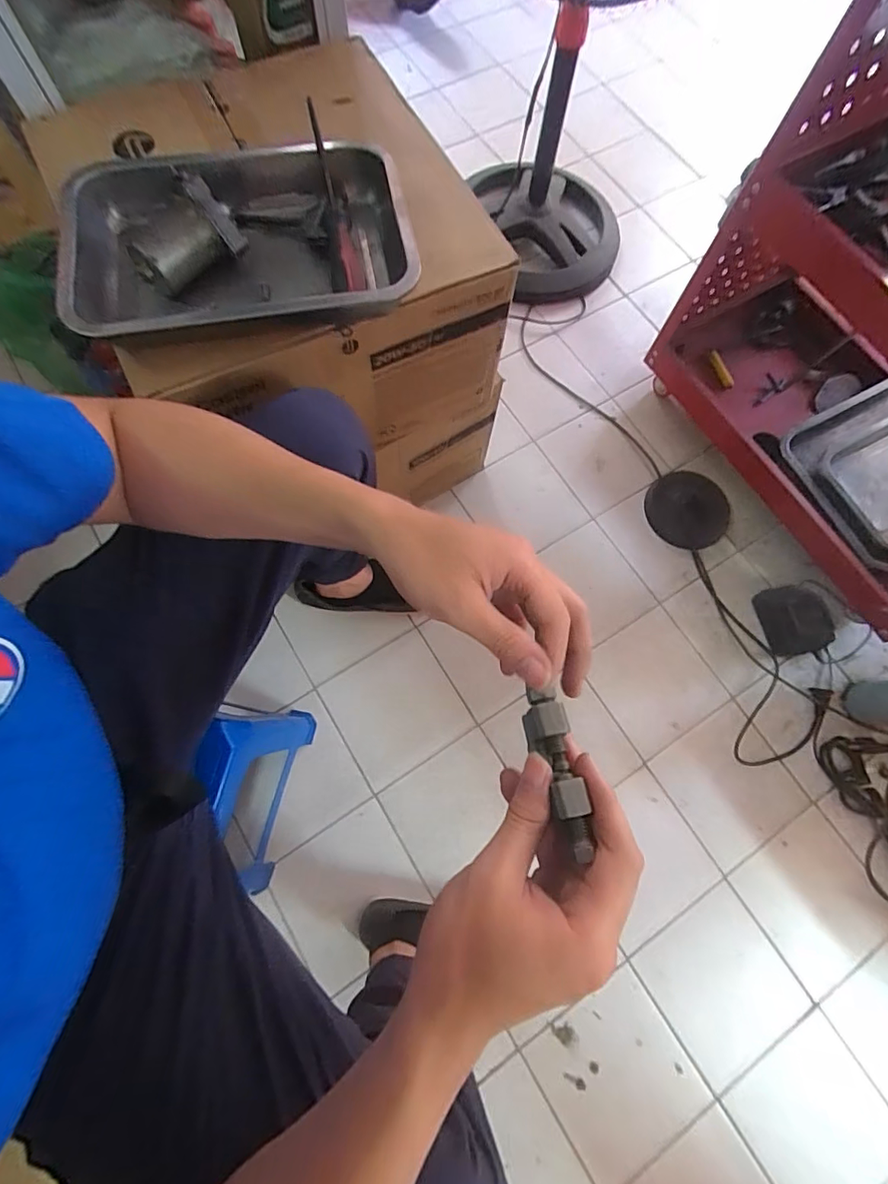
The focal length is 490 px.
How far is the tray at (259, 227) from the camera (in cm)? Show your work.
Opposite edges: (56, 255), (408, 220)
True span ≈ 33.6 cm
Apparent span = sqrt((408 - 56)^2 + (255 - 220)^2) = 354 px
Distance = focal length * true span / apparent span = 490 * 33.6 / 354 = 46.5 cm
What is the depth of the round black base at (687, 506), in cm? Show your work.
Opposite edges: (644, 511), (731, 511)
True span ≈ 16.9 cm
Apparent span = 731 - 644 = 87 px
Distance = focal length * true span / apparent span = 490 * 16.9 / 87 = 95.2 cm
